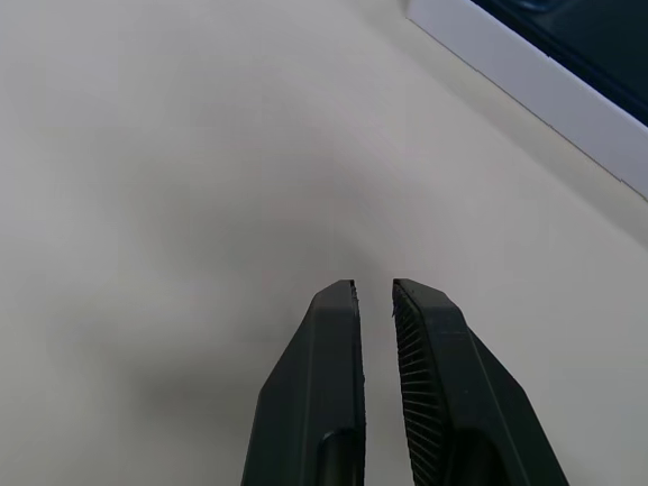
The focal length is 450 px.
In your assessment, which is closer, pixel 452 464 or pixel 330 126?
pixel 452 464

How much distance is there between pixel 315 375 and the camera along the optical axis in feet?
0.210

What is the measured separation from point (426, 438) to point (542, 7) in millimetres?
146

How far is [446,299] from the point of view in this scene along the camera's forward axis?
80mm

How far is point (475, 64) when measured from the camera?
6.25 inches

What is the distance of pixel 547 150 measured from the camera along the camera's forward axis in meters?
0.148

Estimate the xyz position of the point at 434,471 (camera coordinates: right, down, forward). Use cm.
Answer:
(1.6, 3.3, 6.2)

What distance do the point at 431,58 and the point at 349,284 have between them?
109 mm

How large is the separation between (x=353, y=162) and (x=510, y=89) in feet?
0.218

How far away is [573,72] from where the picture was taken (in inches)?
5.43

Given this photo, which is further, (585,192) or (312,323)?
(585,192)

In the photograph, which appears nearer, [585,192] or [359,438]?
[359,438]

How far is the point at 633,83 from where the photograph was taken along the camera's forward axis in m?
0.137

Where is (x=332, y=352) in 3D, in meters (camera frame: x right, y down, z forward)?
(0.001, 0.017, 0.068)

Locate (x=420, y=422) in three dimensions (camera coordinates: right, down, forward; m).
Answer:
(0.015, 0.028, 0.068)

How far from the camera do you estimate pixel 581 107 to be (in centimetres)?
14.1

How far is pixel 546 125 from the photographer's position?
0.153m

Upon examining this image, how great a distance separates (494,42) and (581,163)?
51 millimetres

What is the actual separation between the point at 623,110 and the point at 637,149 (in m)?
0.013

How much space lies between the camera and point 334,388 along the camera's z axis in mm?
62
